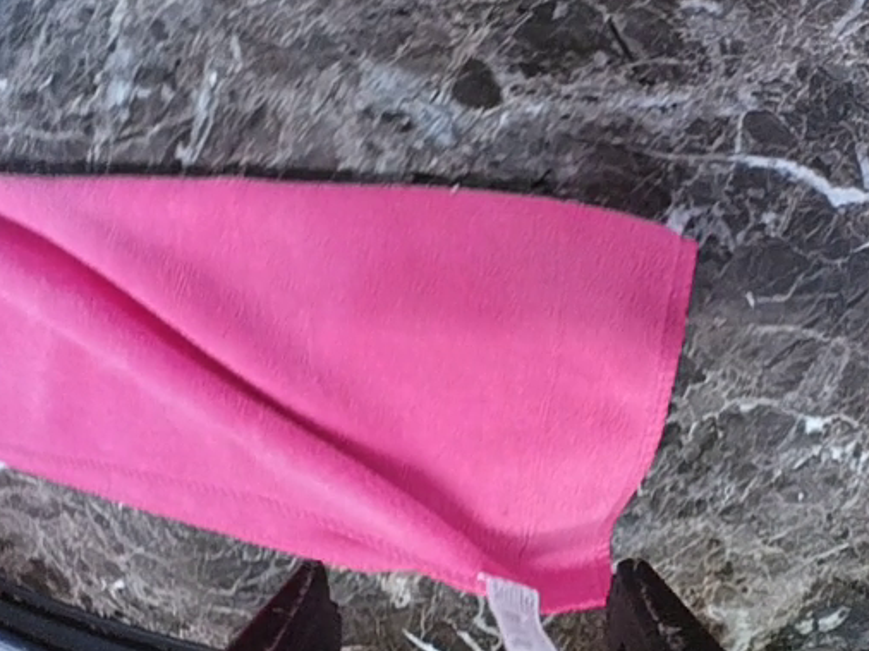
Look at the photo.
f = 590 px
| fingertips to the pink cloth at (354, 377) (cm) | 10.6 |
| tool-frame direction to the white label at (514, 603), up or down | down |
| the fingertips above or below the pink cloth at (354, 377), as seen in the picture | below |
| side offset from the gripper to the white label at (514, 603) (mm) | 16 to the right |
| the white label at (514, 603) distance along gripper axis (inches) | 2.8 |
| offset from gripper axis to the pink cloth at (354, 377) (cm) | 3.9 to the left; 2.0 down |
